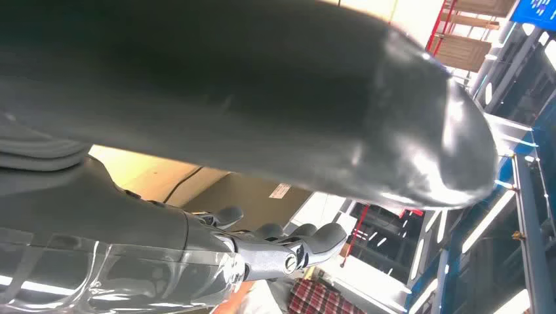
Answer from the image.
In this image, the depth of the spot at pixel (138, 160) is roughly 46.1 centimeters.
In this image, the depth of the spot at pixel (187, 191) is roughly 59.7 centimeters.
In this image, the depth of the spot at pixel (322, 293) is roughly 218.0 centimeters.
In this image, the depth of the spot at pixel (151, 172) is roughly 49.2 centimeters.
